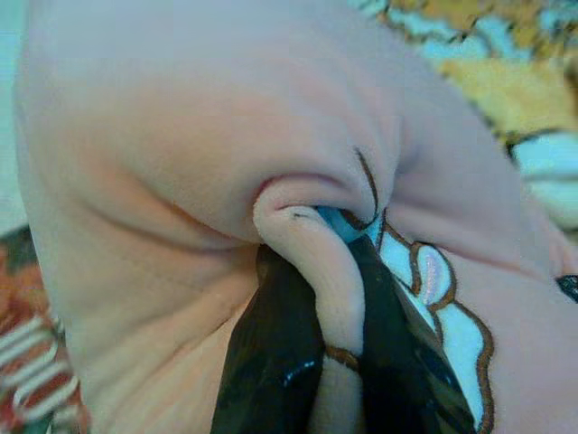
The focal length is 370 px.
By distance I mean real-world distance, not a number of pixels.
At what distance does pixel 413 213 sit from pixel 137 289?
3.31 inches

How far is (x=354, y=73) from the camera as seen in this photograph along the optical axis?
8.8cm

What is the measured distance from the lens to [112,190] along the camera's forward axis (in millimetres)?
87

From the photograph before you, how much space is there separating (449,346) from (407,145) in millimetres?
54

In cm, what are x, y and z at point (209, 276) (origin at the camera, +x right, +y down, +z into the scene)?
(-2.3, 1.6, 10.1)

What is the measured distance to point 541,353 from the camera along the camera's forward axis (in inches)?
4.02

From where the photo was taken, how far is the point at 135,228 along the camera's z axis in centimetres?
9.2

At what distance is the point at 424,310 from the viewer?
0.100 meters

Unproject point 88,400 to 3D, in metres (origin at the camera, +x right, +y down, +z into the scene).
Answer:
(-0.065, 0.058, 0.117)

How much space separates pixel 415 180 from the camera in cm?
11.1

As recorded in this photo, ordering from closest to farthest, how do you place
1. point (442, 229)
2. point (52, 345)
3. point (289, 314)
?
point (289, 314) → point (442, 229) → point (52, 345)

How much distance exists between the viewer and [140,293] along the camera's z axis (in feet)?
0.340

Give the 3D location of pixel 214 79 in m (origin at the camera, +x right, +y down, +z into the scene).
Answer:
(-0.016, -0.028, 0.074)

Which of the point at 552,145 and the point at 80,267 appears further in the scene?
the point at 552,145

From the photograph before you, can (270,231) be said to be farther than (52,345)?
No

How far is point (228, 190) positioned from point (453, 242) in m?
0.080

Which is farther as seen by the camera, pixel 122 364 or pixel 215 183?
pixel 122 364

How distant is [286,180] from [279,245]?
0.012 metres

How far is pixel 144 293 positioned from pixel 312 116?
0.225 feet

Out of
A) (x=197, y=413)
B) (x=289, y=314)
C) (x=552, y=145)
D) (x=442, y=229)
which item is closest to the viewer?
(x=289, y=314)

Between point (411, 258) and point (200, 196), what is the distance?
0.218 feet

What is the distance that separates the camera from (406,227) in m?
0.114

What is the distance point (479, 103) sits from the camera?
1.105 feet
